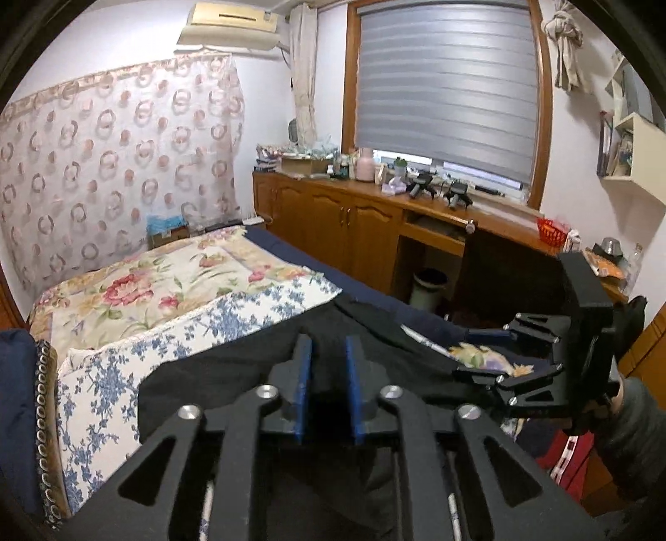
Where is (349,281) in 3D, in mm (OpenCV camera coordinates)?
(80, 24, 1047)

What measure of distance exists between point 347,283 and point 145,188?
5.535ft

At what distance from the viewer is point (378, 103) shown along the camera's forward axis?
155.7 cm

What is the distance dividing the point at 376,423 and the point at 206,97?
224.6 centimetres

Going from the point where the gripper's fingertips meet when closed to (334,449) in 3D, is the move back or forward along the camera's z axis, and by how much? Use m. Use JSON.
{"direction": "forward", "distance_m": 0.096}

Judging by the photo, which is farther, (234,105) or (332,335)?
(234,105)

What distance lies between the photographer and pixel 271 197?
2071mm

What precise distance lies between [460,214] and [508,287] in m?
0.609

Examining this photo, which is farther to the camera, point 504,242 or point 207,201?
point 207,201

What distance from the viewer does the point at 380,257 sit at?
1.496 meters

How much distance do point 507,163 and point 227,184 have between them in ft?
6.903

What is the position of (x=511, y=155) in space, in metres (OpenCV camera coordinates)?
(1.084, -0.717, 1.110)

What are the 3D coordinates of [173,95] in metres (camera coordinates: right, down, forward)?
(-1.176, -1.357, 1.282)

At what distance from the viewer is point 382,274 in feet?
4.997

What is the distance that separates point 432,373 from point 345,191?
1355 millimetres

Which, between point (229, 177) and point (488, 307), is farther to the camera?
point (229, 177)

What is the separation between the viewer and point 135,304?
2.648 feet

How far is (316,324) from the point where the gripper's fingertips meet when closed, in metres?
0.269

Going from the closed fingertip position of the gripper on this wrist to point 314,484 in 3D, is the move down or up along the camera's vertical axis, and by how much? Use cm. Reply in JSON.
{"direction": "down", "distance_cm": 17.2}

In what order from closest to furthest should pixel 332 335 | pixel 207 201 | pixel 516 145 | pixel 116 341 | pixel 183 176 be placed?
pixel 332 335, pixel 116 341, pixel 516 145, pixel 183 176, pixel 207 201

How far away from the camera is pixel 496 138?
112.8 cm

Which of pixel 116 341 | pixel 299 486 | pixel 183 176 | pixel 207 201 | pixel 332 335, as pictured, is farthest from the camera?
pixel 207 201

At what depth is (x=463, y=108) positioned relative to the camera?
3.878 ft

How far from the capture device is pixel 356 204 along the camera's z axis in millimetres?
1477

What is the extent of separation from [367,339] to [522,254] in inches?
24.22

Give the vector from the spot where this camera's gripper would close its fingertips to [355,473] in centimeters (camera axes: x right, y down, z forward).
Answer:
(2.6, 16.4, 7.0)

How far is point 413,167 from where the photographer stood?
1614 mm
